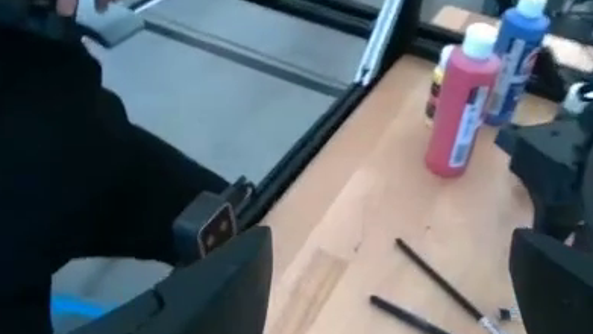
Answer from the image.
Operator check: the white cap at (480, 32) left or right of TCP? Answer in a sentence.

I'm going with right.

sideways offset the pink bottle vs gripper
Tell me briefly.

Looks like 9.9cm right.

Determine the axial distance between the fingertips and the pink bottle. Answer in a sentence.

That'd be 35.7cm.

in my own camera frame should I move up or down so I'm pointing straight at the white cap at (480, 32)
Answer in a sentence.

The gripper should go up.

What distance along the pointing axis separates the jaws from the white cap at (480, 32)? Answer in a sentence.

The white cap at (480, 32) is 36.2cm ahead.

